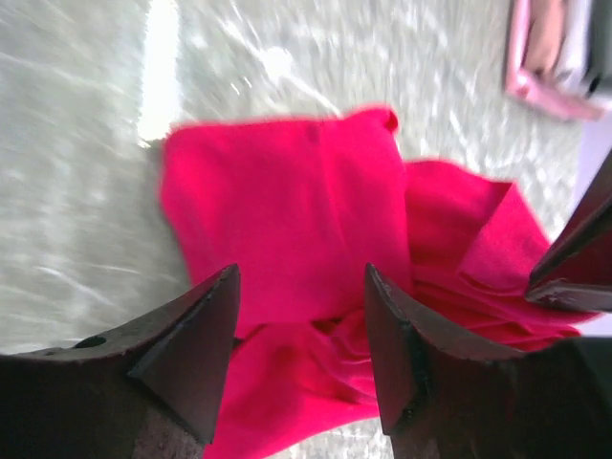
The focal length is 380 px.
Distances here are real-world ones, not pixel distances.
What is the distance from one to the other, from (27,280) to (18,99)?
9.2 centimetres

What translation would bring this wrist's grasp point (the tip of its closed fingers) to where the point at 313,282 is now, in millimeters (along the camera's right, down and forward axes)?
(5, 11, 50)

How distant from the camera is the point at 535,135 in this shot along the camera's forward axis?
497 mm

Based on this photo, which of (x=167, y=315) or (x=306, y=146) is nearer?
(x=167, y=315)

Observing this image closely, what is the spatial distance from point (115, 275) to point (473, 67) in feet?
1.30

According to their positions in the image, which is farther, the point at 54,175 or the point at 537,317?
the point at 54,175

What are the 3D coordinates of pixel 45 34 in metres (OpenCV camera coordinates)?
(-0.136, -0.098, 0.189)

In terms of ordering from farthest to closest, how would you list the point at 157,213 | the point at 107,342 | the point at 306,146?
the point at 157,213 > the point at 306,146 > the point at 107,342

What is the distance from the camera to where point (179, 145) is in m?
0.20

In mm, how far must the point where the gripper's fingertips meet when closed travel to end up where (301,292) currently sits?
55

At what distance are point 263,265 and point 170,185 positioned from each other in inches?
2.67

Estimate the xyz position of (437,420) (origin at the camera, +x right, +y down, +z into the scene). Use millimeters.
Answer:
(21, 33, 63)

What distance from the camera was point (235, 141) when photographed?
197mm

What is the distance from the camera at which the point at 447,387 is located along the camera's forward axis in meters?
0.06

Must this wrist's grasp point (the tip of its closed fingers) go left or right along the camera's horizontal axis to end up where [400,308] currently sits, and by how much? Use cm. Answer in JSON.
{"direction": "right", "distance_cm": 2.8}

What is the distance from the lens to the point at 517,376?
4.1 centimetres

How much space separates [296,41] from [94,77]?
0.14 metres

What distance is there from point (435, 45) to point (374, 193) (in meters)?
0.25

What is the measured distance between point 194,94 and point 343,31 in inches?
5.37

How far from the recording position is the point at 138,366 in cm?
6.5

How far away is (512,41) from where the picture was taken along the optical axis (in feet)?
1.38

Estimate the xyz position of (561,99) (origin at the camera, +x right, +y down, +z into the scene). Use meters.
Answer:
(0.306, -0.157, 0.459)

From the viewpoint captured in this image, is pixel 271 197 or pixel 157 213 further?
pixel 157 213

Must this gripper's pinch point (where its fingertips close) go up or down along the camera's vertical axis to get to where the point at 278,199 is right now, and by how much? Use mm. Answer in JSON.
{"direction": "up", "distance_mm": 33}

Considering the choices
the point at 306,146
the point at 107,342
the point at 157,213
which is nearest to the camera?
the point at 107,342

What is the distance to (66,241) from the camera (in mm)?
203

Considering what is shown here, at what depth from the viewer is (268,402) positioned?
0.24 metres
